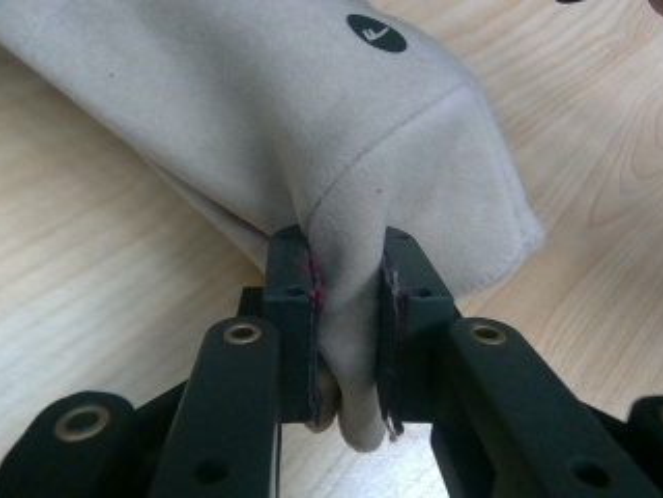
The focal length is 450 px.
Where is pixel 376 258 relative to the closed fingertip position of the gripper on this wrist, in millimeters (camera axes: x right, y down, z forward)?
(9, -6, -19)

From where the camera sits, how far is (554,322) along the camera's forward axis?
6.91 inches

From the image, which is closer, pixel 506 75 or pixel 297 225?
pixel 297 225

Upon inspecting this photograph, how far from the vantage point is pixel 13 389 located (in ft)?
0.40

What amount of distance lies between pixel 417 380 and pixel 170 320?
3.54 inches

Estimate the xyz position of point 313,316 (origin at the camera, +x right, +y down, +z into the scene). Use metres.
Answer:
(-0.003, 0.012, 0.081)

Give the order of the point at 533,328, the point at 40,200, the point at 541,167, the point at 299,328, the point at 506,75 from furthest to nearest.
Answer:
the point at 506,75 > the point at 541,167 > the point at 533,328 > the point at 40,200 > the point at 299,328

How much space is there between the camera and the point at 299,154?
0.10m

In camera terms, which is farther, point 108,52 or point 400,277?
point 108,52

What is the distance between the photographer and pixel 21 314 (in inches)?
5.17

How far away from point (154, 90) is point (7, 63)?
108 mm

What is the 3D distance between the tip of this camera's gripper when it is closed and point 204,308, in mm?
55

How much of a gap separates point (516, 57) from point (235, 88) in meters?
0.19

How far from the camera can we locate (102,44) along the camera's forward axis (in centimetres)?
11.7

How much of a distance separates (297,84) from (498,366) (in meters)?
0.07

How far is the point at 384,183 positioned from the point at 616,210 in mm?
162

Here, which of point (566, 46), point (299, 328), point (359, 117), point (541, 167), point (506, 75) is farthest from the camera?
point (566, 46)

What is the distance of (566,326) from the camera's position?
176 millimetres

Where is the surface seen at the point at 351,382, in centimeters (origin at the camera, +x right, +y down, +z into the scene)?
(0.4, 2.7, 9.2)

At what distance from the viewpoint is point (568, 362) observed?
169 mm

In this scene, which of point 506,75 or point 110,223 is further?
point 506,75

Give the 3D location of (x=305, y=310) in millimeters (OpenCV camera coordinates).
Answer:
(-5, 10, 77)

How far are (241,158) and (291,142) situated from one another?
0.057 ft

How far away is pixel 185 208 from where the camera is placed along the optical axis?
0.530 ft

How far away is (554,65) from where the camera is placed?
0.826ft

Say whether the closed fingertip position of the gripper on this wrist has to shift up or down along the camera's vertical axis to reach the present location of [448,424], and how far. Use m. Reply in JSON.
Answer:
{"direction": "down", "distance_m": 0.021}

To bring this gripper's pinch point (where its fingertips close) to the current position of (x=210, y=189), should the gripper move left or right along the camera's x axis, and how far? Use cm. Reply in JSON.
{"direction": "left", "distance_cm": 3.1}
